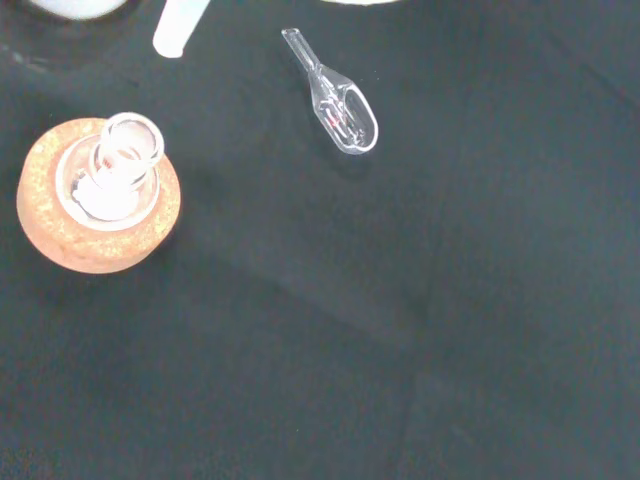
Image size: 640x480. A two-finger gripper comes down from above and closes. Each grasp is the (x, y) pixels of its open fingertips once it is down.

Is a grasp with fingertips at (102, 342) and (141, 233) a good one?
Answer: No

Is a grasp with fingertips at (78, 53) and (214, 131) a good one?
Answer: No

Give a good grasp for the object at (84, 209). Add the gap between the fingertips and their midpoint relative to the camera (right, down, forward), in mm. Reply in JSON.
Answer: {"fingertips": [[46, 115], [194, 186]], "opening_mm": 74, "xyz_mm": [-96, -43, 297]}

